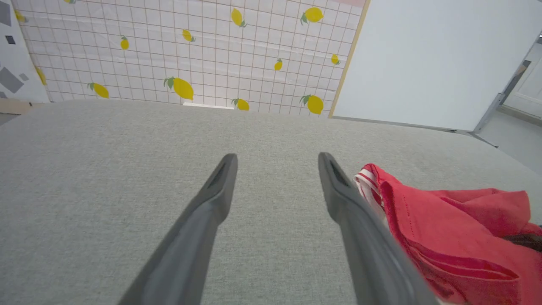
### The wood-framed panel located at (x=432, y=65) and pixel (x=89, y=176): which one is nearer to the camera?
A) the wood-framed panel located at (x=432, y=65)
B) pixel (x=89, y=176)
B

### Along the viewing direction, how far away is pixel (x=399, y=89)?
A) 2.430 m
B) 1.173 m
B

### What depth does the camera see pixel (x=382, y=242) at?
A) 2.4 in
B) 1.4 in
A

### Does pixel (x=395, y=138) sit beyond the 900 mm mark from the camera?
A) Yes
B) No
B

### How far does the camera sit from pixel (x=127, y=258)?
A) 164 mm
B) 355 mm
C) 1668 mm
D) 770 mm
A

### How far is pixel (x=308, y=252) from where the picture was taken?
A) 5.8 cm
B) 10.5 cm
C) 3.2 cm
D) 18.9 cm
D

